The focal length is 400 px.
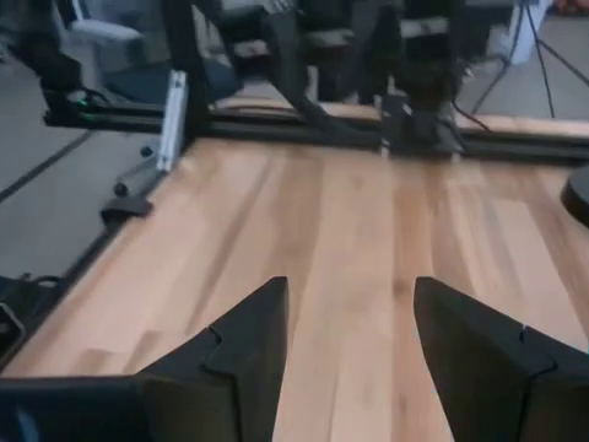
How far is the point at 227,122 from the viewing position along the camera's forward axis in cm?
70.0

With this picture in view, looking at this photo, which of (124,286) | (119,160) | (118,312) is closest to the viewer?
(118,312)

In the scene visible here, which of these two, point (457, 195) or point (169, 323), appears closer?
point (169, 323)

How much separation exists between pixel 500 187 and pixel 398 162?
14.8 centimetres

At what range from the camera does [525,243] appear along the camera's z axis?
44.8cm

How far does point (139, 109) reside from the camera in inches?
28.80

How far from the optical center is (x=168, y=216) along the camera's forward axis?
0.51 metres

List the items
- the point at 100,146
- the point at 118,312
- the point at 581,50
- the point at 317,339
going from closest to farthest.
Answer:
the point at 317,339, the point at 118,312, the point at 100,146, the point at 581,50

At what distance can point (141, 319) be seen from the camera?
37.9 cm

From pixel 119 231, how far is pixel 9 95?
3.59 metres

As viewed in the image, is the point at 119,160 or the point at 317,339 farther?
the point at 119,160

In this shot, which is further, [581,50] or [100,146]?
[581,50]

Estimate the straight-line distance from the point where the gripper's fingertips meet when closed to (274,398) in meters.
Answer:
0.04

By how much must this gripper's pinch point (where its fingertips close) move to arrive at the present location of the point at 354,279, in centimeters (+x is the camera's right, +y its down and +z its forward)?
(4.6, 4.1, 30.4)

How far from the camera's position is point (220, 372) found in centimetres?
5.9

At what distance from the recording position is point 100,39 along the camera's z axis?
5.332ft

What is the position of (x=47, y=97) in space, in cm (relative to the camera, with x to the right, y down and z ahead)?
(-42.5, -21.2, 70.1)

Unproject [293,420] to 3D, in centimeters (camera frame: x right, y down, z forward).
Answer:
(0.0, 15.1, 29.9)

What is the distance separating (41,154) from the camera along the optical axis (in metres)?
2.45

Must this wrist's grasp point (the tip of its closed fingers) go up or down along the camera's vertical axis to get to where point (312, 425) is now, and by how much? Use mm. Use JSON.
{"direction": "down", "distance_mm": 134}

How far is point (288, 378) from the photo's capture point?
12.87 inches

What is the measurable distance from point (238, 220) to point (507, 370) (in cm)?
44.8

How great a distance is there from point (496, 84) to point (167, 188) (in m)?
3.40

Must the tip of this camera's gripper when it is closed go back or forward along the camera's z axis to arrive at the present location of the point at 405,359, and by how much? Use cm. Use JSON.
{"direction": "forward", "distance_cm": 22.9}

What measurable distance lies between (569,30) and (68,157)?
5.62m

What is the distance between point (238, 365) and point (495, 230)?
47.9 cm

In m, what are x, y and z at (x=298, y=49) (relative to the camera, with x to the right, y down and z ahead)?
(0.003, -0.130, 0.303)
